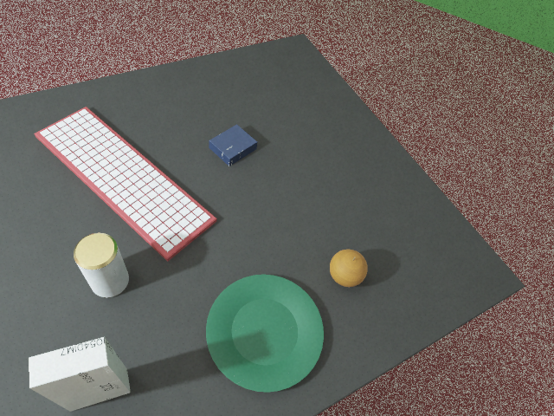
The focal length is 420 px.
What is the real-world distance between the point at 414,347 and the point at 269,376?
274mm

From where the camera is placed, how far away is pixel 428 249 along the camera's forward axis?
89.2cm

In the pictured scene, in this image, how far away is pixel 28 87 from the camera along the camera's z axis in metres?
2.074

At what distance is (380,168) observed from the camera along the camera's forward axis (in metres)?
1.004

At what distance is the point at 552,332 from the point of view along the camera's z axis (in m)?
1.690

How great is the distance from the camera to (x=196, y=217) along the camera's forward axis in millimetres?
843

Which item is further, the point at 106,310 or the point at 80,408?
the point at 106,310

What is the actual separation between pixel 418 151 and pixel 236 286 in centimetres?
167.6

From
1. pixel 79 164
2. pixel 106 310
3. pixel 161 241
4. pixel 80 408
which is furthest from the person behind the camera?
pixel 79 164

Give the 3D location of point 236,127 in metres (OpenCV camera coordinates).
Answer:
(-0.095, -0.188, 0.982)

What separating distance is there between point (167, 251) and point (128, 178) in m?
0.197

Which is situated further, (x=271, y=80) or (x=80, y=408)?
(x=271, y=80)

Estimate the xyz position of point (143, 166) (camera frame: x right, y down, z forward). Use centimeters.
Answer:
(-28.7, -8.8, 89.6)

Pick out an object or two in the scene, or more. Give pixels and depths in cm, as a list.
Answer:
- can (101, 264): 65.1 cm
- keyboard (127, 182): 86.9 cm
- box (79, 374): 51.6 cm

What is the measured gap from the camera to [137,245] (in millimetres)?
810

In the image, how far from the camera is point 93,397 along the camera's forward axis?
0.618 m

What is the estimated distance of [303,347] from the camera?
731 millimetres
